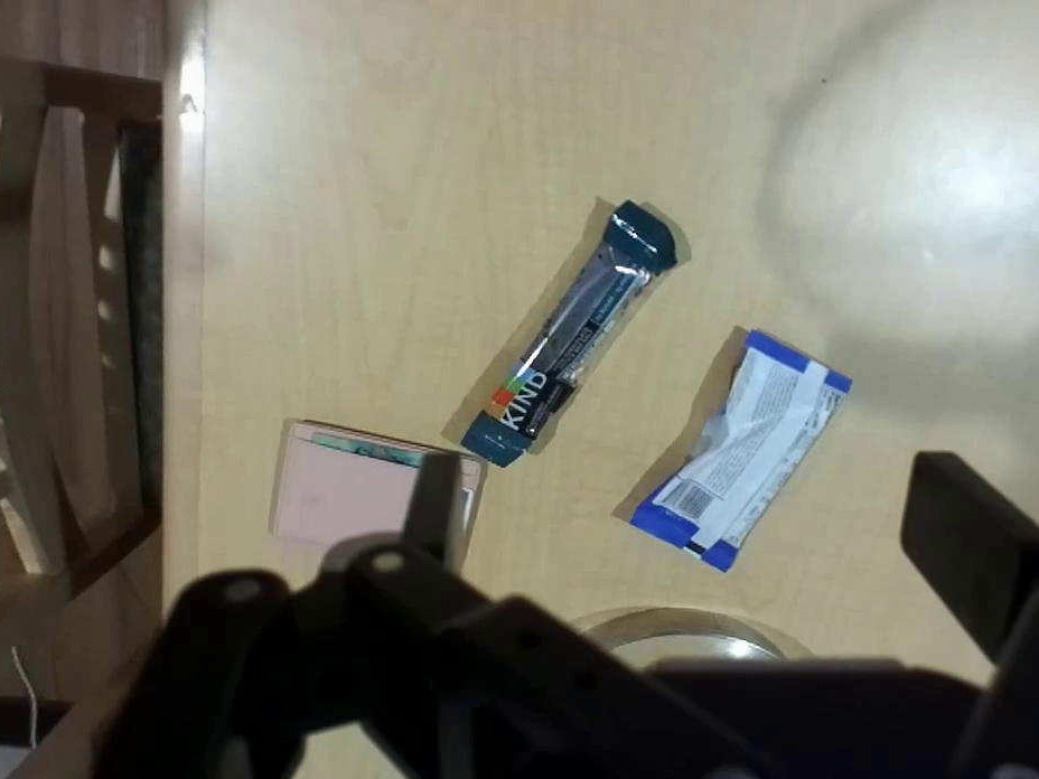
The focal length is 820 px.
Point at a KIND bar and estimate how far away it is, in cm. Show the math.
Position in the image: (633, 259)
Endpoints: (493, 462), (657, 218)
Size in pixels = sqrt((657 - 493)^2 + (462 - 218)^2) = 294 px
Actual size ≈ 15.9 cm
Distance from the camera = focal length * actual size / size in pixels = 820 * 15.9 / 294 = 44.3 cm
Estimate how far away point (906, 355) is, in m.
0.476
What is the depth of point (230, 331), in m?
0.462
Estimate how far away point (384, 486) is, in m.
0.480
